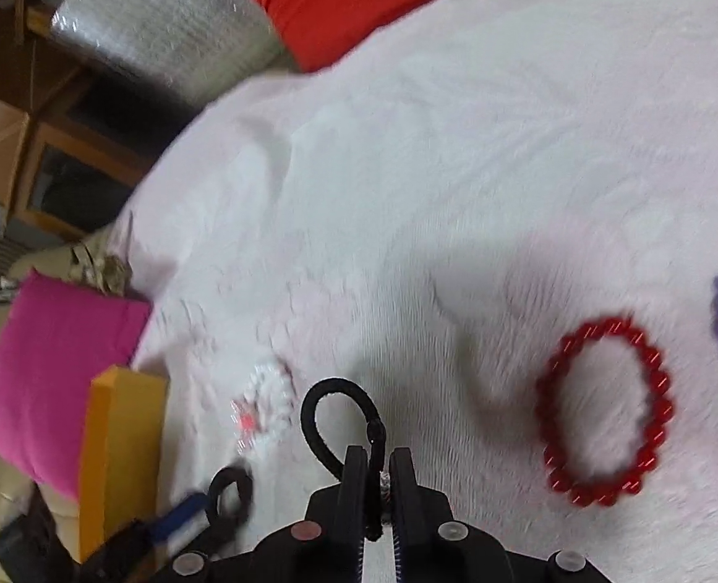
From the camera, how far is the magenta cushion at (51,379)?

approximately 18.7 inches

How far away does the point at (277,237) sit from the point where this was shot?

approximately 12.7 inches

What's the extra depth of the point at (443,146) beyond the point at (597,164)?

approximately 3.1 inches

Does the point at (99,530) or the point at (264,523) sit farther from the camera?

the point at (99,530)

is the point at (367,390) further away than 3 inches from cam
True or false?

true

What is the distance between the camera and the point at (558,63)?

approximately 8.0 inches

